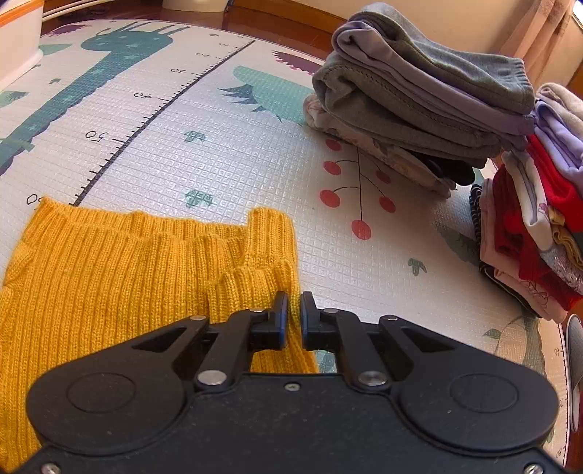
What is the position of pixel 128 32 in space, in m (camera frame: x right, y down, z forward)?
(-0.404, -0.496, 0.430)

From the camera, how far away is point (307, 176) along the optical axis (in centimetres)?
28.7

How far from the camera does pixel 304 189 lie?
0.897 feet

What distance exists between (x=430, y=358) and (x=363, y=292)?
165 millimetres

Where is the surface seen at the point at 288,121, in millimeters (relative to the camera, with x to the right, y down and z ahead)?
(-7, -151, 342)

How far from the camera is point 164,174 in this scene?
22.7 cm

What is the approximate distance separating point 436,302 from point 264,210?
19.4cm

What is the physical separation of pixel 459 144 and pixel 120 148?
37.4 centimetres

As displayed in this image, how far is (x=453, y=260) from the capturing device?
29.4 cm

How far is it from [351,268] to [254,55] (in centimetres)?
49.2

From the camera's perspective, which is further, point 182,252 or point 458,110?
point 458,110

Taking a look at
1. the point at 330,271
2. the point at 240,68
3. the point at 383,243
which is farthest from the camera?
the point at 240,68

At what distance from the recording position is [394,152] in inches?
12.97

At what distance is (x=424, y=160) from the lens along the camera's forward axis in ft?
1.02

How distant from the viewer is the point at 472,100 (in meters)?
0.22

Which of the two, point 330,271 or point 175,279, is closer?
point 175,279

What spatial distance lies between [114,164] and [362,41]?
267 mm

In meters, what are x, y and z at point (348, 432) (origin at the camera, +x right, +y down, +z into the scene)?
(0.011, 0.040, 0.043)

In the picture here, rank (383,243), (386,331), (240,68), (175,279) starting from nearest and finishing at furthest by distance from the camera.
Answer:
1. (386,331)
2. (175,279)
3. (383,243)
4. (240,68)

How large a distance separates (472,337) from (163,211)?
33.0 cm

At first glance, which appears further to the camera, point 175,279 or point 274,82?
point 274,82

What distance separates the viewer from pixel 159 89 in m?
0.31

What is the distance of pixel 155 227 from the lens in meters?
0.19
